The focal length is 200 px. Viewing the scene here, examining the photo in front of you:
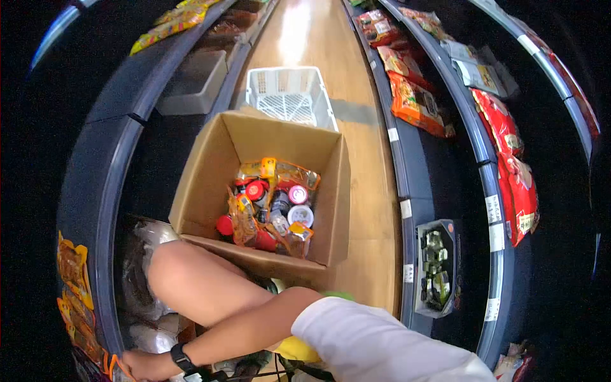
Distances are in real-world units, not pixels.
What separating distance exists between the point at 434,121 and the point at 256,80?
911 millimetres

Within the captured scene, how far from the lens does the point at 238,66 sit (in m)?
0.817

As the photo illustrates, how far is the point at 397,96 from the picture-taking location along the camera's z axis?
0.816m

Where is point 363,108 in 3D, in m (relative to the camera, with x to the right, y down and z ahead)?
(0.317, -0.425, 1.008)

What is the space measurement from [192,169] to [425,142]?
91.7cm

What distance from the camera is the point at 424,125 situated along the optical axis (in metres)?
0.789

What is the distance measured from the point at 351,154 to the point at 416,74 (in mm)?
663

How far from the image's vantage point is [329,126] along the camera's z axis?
30.29 inches

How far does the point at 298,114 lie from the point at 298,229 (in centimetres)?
58.3

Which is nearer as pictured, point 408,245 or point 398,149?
point 408,245

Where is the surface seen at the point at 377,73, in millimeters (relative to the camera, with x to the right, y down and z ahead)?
(411, -647, 962)

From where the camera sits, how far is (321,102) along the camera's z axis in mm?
815

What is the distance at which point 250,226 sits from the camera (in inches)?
21.69

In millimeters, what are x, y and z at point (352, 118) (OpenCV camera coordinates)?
(240, -348, 975)

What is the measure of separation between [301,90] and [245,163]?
50.3 cm

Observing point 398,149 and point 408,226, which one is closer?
point 408,226

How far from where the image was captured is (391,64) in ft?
2.963

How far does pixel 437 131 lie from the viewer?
2.595ft

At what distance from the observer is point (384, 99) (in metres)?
0.887

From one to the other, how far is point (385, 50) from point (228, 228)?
1.289 m
